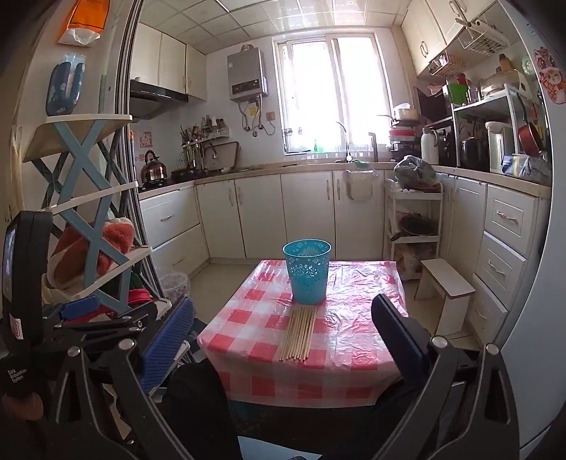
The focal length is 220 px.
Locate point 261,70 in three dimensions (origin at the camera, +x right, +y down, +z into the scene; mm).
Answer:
(-193, -1505, 1543)

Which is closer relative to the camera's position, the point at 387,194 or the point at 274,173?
the point at 387,194

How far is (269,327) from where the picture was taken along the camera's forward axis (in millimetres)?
512

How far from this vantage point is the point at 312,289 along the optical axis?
0.572 m

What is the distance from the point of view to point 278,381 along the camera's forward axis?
1.315ft

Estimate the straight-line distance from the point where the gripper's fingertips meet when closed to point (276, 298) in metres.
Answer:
0.528

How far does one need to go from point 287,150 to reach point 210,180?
0.795 metres

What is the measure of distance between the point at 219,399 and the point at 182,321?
43.1cm

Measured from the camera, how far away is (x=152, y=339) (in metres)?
0.070

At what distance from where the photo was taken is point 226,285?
153.6 centimetres

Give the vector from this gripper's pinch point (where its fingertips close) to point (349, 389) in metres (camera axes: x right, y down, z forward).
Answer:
(0.140, 0.285, 0.236)

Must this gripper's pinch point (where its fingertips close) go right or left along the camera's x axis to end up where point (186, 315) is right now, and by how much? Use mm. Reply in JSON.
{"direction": "left", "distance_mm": 51}

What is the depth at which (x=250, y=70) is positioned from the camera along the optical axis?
1550 mm

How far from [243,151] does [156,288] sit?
1665 millimetres

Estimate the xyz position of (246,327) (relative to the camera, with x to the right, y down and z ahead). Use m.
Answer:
(-0.094, 0.228, 0.515)

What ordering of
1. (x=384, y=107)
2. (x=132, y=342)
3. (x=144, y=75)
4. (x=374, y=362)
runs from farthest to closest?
(x=384, y=107)
(x=144, y=75)
(x=374, y=362)
(x=132, y=342)

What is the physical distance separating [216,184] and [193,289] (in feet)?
2.722

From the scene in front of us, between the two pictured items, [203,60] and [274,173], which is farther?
[203,60]

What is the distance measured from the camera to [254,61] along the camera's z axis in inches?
59.53

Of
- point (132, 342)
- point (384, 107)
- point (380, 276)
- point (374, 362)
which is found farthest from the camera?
point (384, 107)

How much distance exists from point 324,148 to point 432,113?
3.441ft

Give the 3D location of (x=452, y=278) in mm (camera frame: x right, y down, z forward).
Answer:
(834, 201, 814)

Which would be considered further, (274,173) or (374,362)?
(274,173)

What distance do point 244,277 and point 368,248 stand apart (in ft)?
3.138

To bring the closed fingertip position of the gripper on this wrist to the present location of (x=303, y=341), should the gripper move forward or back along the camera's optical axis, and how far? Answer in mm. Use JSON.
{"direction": "forward", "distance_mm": 325}

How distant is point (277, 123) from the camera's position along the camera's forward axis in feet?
6.044

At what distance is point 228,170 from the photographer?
1929 mm
